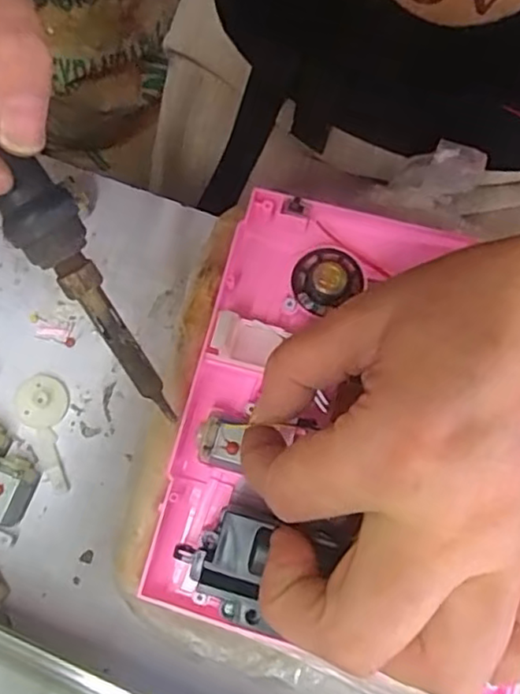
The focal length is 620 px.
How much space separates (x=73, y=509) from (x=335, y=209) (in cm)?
16.9

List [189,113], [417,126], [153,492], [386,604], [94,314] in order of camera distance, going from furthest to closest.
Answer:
[189,113] → [417,126] → [153,492] → [94,314] → [386,604]

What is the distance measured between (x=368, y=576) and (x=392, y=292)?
0.079 metres

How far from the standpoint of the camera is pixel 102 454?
272 mm

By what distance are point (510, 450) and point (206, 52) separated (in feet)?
1.077

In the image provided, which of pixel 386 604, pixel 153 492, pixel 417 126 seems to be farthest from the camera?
pixel 417 126

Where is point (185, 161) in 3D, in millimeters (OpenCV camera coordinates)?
(-53, -128, 419)

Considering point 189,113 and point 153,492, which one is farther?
point 189,113

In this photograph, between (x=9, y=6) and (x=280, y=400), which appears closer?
(x=9, y=6)

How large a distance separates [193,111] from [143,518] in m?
0.293

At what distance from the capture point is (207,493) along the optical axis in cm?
23.9

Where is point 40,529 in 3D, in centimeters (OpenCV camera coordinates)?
(-9.6, 7.8, 26.2)

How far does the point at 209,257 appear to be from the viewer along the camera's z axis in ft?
0.837

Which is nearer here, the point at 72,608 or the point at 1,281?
the point at 72,608

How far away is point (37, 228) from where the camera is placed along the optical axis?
0.570 feet

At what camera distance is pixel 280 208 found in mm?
248

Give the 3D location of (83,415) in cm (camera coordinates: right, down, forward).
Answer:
(-8.1, 3.1, 27.6)

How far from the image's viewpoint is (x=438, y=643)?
164 mm

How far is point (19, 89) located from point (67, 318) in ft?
0.469

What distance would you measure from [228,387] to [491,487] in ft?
0.373

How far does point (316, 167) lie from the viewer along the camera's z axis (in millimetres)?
388

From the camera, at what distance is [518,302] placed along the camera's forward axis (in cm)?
16.8

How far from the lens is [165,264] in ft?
0.970
